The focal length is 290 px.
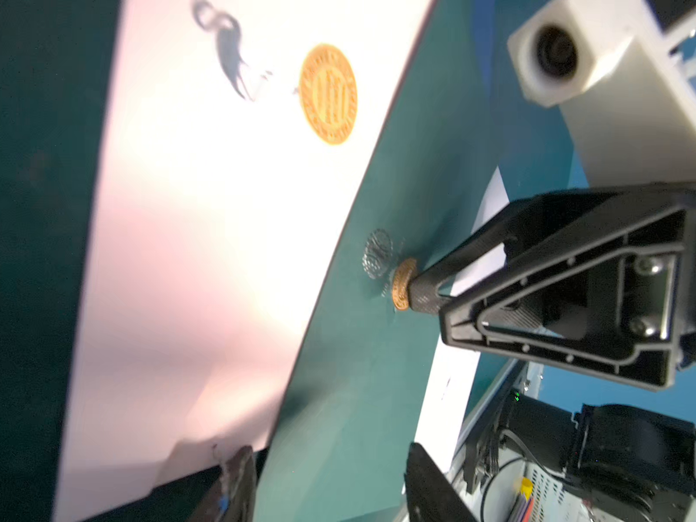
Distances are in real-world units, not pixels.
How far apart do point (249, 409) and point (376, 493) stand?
11.7 centimetres

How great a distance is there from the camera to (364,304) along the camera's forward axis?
125 millimetres

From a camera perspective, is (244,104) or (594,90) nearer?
(244,104)

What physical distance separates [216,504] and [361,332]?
0.250 feet

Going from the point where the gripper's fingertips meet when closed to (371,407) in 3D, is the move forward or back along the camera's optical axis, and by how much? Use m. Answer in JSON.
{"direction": "forward", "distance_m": 0.050}

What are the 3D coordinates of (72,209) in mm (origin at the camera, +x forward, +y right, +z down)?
(53, -52, -9)

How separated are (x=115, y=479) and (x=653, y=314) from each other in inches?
6.47

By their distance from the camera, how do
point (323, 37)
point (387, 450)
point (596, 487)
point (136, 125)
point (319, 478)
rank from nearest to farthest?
point (136, 125), point (323, 37), point (319, 478), point (387, 450), point (596, 487)

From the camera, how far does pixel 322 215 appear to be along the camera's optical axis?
3.90 inches

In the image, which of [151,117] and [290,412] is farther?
[290,412]

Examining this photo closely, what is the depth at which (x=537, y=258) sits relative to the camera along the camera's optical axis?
0.371ft

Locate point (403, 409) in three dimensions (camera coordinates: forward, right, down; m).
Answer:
(0.167, 0.032, 0.082)

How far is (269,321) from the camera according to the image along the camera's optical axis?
89 millimetres

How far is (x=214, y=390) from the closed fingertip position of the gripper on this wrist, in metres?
0.042

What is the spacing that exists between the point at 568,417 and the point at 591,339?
0.898 ft

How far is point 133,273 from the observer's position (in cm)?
6.1

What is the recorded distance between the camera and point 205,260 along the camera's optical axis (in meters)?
0.072

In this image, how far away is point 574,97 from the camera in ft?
0.410

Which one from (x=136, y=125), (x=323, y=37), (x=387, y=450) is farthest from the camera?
(x=387, y=450)

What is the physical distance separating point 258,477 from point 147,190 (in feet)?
0.298

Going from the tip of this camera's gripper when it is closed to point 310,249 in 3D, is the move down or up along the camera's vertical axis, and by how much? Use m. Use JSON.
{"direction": "up", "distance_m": 0.061}

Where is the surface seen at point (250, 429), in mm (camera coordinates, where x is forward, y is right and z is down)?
(89, -32, 51)

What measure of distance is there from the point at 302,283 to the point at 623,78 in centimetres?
12.9

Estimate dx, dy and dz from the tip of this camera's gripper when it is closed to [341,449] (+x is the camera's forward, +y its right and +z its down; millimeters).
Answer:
(36, 2, 22)

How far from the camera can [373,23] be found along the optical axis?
10.3 centimetres

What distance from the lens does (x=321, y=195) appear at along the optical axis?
97 millimetres

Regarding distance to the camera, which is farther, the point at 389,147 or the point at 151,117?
the point at 389,147
